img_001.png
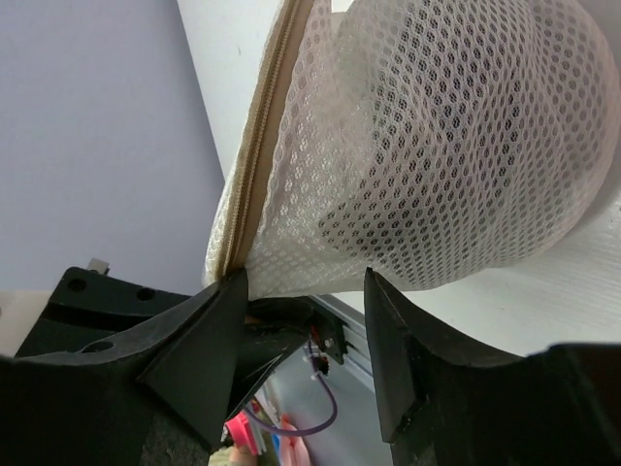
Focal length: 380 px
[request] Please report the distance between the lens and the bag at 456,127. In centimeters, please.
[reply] 12.5
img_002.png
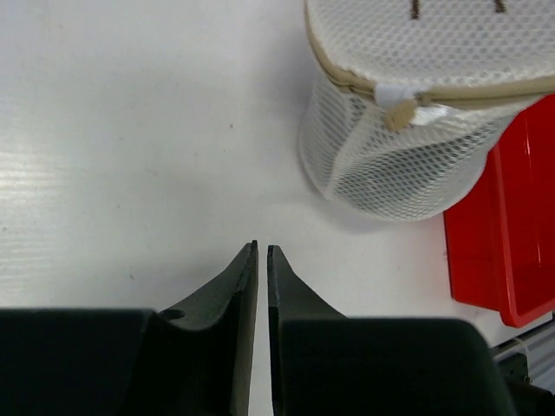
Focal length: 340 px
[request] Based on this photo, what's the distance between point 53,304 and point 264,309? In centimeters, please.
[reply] 19.5
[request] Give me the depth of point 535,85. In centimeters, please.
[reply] 14.1
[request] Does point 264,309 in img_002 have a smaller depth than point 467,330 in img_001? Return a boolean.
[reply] true
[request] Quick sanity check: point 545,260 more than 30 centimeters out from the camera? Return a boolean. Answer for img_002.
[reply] true
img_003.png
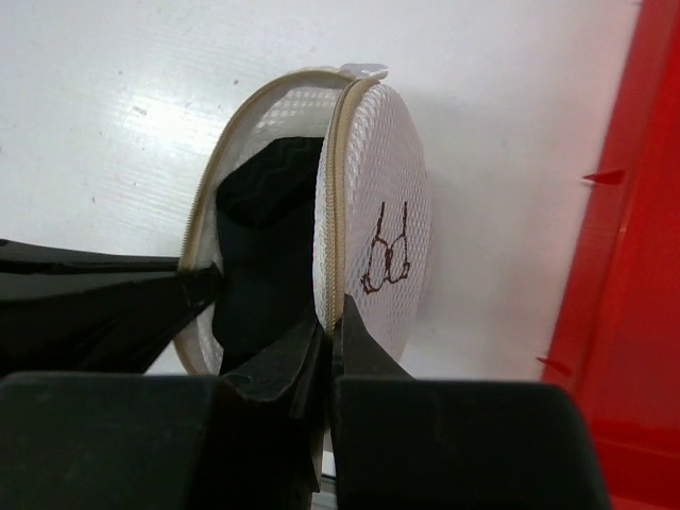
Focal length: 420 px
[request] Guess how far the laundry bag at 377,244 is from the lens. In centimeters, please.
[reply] 16.8
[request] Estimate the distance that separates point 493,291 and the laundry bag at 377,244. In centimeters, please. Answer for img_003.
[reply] 18.5
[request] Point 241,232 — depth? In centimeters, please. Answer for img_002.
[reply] 28.2
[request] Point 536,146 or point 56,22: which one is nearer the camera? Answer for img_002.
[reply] point 56,22
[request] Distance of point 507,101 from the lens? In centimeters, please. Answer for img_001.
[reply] 13.0
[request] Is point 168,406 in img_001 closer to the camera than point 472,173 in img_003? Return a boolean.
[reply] true
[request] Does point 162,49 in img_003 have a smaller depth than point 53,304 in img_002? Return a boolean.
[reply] false
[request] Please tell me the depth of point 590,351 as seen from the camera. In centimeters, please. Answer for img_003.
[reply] 25.1
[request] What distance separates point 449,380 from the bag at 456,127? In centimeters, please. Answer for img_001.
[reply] 10.0
